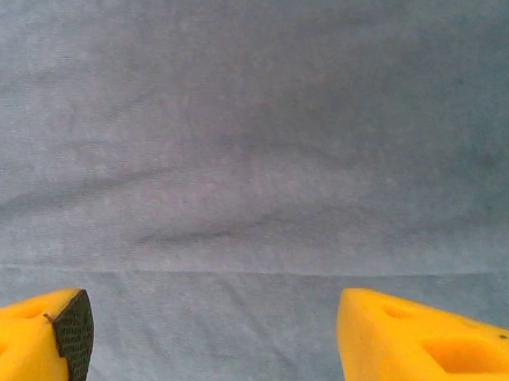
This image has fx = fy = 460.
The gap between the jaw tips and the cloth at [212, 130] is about 0.07 m.
